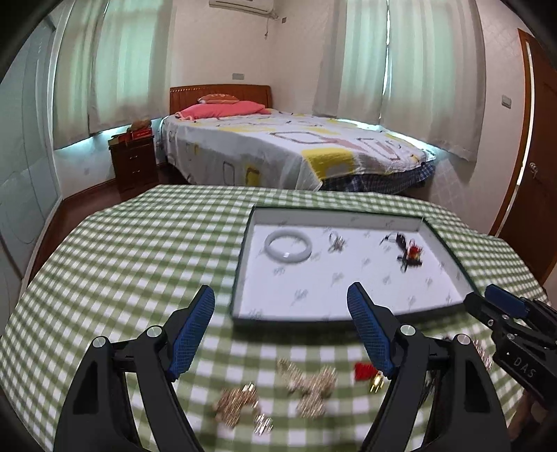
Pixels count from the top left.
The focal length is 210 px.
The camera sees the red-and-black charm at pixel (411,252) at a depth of 30 cm.
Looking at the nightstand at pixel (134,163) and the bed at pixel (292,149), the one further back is the nightstand.
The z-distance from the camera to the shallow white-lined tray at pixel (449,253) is 28 cm.
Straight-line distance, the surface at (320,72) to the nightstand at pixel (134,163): 205 cm.
